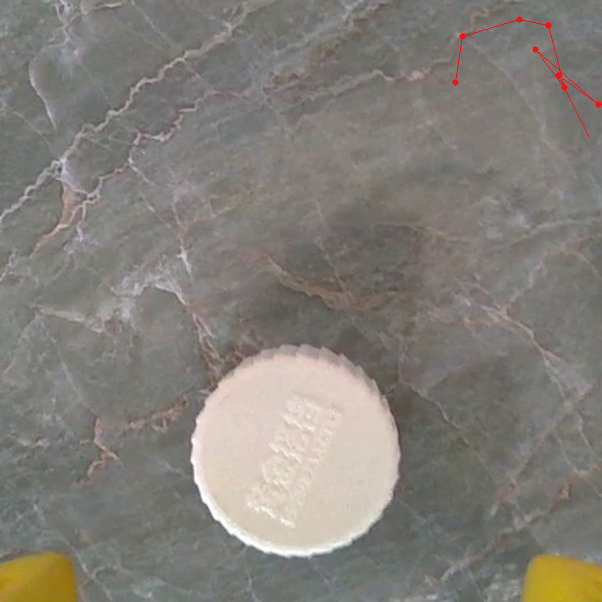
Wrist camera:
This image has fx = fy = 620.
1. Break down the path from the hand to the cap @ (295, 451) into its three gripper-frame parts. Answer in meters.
0.001 to the left; 0.002 up; 0.032 forward
